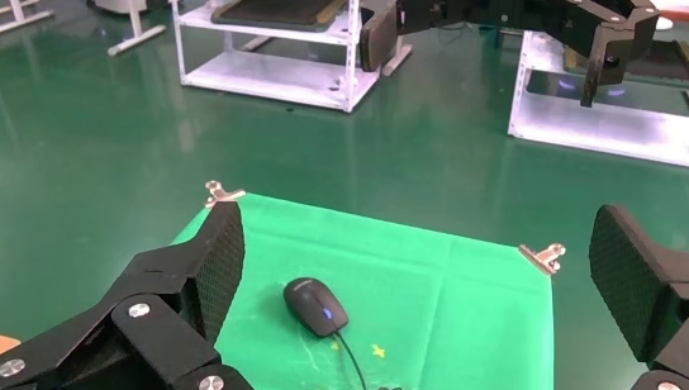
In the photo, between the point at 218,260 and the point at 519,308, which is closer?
the point at 218,260

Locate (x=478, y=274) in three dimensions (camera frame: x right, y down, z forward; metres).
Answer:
(0.209, 0.123, 0.848)

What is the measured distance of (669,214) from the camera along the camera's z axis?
195.5 centimetres

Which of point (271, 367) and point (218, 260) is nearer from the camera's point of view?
point (218, 260)

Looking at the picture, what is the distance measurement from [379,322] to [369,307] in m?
0.032

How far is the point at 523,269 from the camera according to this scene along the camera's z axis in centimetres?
85.8

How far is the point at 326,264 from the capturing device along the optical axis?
0.869m

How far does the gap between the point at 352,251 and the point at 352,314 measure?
0.136 metres

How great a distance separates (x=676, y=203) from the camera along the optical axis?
6.607 feet

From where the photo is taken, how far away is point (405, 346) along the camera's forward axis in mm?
737

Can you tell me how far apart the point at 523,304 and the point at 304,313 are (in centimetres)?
31.9

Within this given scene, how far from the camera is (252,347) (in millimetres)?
741

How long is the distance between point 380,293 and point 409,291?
0.044 m

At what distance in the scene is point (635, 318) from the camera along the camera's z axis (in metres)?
0.126

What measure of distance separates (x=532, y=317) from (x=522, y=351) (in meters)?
0.068

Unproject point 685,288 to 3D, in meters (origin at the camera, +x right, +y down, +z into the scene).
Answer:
(0.072, 0.020, 0.111)

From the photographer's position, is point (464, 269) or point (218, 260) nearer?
point (218, 260)

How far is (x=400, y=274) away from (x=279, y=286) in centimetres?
18.5

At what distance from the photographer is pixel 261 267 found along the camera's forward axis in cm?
86.5

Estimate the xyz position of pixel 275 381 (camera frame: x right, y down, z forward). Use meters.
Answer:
(-0.084, 0.232, 0.695)

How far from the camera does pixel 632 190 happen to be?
2083 mm
